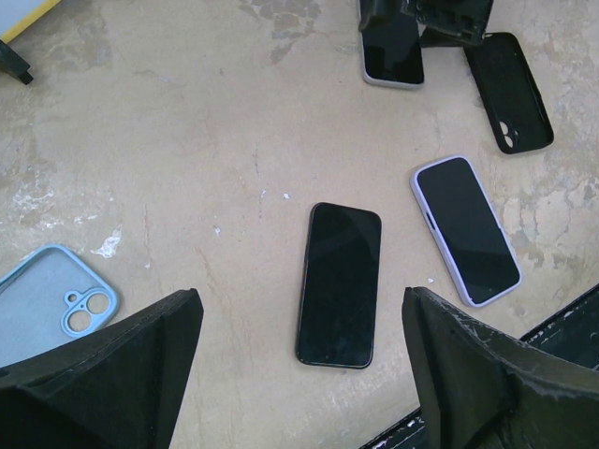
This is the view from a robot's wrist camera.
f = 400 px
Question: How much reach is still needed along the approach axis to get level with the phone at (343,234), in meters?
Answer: For the fingertips to be even with the phone at (343,234), the arm must advance 0.169m.

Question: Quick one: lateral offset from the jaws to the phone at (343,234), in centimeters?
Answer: The side offset from the fingertips to the phone at (343,234) works out to 2.6cm right.

